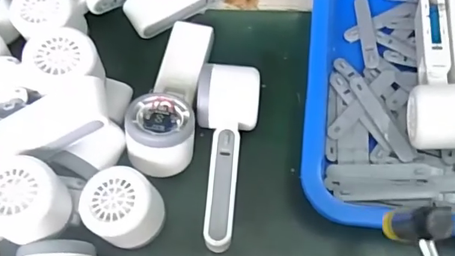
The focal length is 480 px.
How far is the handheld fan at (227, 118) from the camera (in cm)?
42.0
